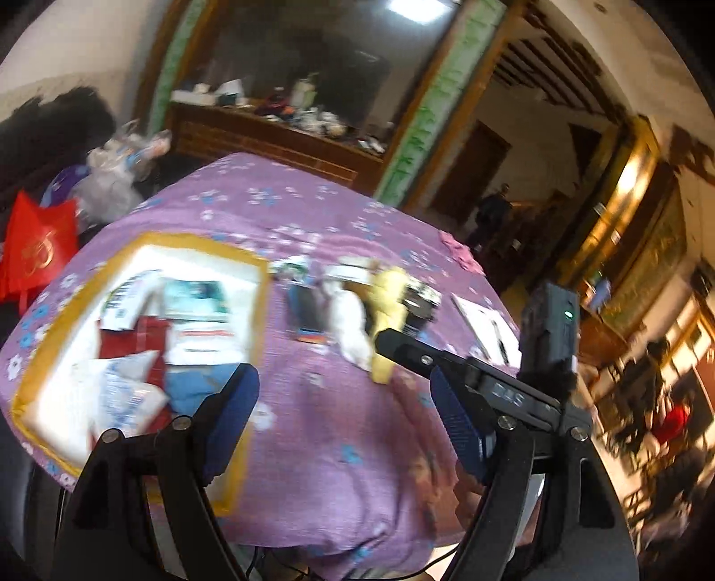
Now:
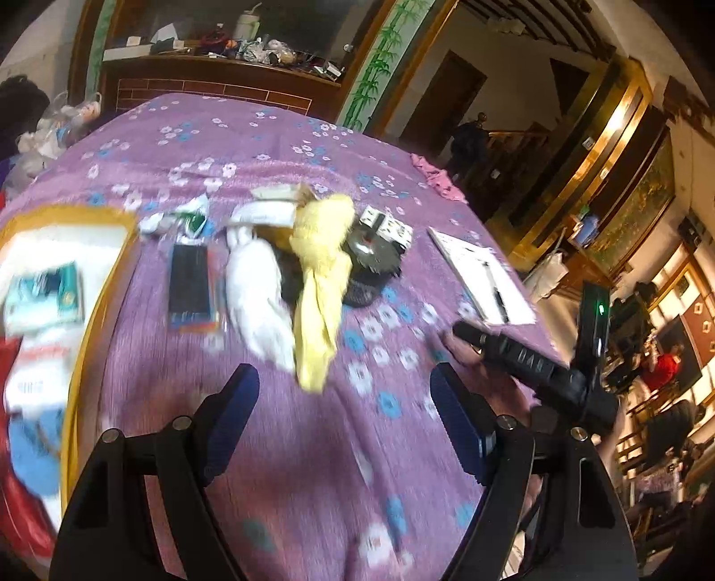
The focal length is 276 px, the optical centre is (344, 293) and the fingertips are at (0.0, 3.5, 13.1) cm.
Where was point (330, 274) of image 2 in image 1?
[394, 316]
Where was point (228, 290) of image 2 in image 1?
[330, 319]
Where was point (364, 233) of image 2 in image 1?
[412, 294]
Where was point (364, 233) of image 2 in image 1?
[413, 294]
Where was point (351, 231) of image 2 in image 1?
[405, 292]
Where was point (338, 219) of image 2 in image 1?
[399, 283]
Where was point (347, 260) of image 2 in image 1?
[405, 309]
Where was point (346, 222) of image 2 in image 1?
[403, 286]
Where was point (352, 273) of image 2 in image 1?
[406, 317]
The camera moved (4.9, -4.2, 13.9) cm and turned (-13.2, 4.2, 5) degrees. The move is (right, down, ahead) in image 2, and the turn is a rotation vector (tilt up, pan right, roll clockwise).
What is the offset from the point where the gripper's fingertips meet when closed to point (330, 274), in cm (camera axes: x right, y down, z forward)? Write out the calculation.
In image 1: (394, 316)
Lens distortion: small
Without the rotation = (394, 316) rotated by (13.2, -4.2, -5) degrees = (373, 249)
Parallax in x = 373 - 330 = 43 px
Pixels from centre = 373 - 344 = 29 px
Depth = (focal length * move right - pixels from centre * move ahead) / parallax = (276 * 4.9 - 29 * 13.9) / 43 = (1352.4 - 403.1) / 43 = 949.3 / 43 = 22.1 cm
Right of the camera = (x - centre x) * depth / focal length = (330 - 344) * 22.1 / 276 = -1.1 cm
Down from the camera = (y - centre y) * depth / focal length = (274 - 293) * 22.1 / 276 = -1.5 cm
Offset = (right, down, depth) - fingertips = (-1.1, -1.5, 22.1) - (0.0, 3.5, 13.1) = (-1.1, -5.0, 9.0) cm
Between the fingers? no
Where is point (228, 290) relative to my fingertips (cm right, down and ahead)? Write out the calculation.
In image 1: (330, 319)
Lens distortion: too large to triangulate
Depth ~ 19.9 cm
Right of the camera ~ -8.9 cm
Down from the camera ~ -0.3 cm
Offset = (right, down, depth) - fingertips = (-8.9, -0.3, 19.9) - (0.0, 3.5, 13.1) = (-8.9, -3.8, 6.8) cm
Between the fingers? no
